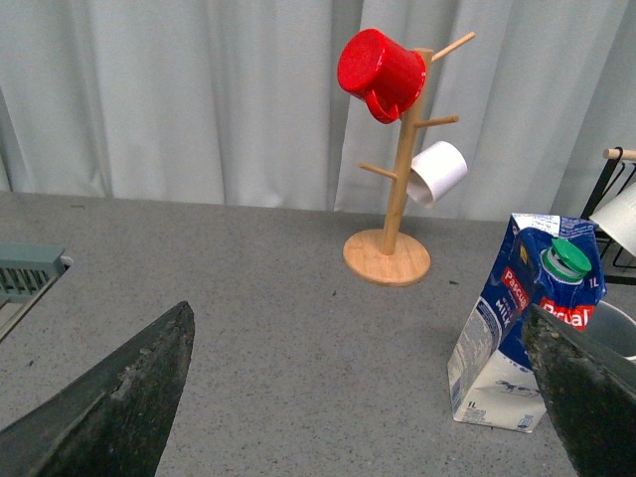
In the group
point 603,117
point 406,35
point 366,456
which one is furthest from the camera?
point 603,117

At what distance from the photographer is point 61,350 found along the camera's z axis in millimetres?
429

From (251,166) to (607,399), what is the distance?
2.132ft

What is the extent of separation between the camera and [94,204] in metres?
0.694

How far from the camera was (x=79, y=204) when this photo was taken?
2.267 ft

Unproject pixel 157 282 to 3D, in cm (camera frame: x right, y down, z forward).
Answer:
(-21.5, 5.1, 53.2)

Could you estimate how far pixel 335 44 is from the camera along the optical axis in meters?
0.578

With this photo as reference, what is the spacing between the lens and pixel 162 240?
61.2 cm

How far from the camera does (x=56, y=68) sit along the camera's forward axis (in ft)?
1.985

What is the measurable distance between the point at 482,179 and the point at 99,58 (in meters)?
0.635

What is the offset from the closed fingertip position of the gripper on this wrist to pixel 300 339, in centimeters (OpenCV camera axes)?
(-3.0, 9.1, 35.8)

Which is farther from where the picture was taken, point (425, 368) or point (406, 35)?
point (406, 35)

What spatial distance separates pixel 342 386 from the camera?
409 mm

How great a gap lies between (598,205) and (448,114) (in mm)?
268

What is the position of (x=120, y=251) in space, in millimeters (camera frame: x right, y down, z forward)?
(-290, 10, 583)

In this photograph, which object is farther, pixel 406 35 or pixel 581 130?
pixel 581 130

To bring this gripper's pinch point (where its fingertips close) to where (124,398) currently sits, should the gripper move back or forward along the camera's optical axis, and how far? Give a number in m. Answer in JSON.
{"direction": "back", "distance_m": 0.032}

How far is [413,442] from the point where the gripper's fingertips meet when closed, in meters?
0.318

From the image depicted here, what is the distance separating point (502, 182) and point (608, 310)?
0.345m

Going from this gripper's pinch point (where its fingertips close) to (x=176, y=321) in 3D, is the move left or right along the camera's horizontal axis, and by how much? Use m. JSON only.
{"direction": "left", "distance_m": 0.042}

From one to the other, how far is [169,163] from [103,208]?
141 millimetres

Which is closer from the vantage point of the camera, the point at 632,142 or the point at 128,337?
the point at 128,337

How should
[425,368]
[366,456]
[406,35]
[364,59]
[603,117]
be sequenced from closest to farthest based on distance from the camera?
[366,456]
[364,59]
[425,368]
[406,35]
[603,117]

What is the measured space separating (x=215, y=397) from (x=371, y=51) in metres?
0.375

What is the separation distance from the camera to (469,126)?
615 millimetres

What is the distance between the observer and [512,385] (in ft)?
1.078

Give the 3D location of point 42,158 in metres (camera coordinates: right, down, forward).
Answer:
(-0.476, -0.150, 0.680)
